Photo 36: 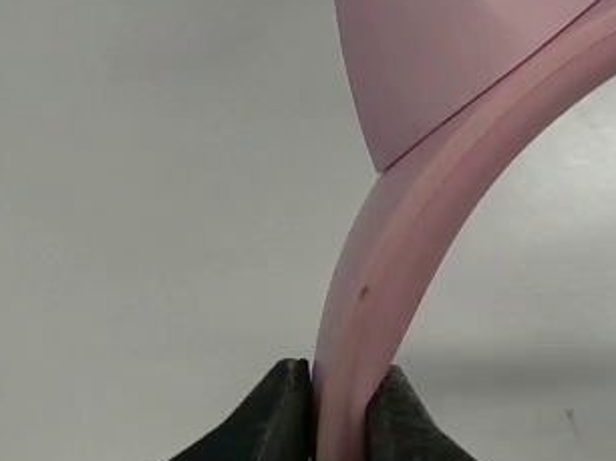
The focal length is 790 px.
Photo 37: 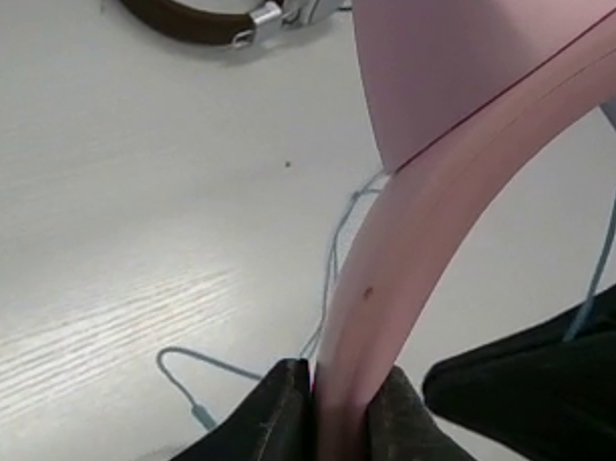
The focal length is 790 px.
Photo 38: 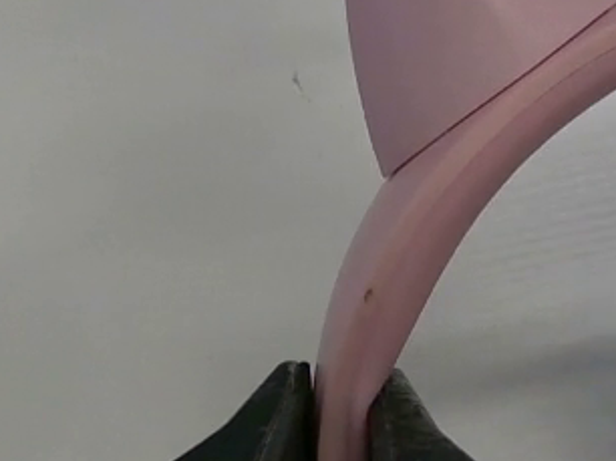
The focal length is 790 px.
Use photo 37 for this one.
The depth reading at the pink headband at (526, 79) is 11 cm.
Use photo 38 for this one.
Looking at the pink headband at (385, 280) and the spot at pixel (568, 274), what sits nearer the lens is the pink headband at (385, 280).
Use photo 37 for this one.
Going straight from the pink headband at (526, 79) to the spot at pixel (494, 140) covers 1 cm.
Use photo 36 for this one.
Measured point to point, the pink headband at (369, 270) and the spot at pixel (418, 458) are 3 cm apart.
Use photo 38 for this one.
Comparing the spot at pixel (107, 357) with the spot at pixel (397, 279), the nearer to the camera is the spot at pixel (397, 279).
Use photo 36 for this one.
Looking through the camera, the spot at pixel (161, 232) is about 38 cm away.
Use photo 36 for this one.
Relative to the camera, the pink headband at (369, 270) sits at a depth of 12 cm.
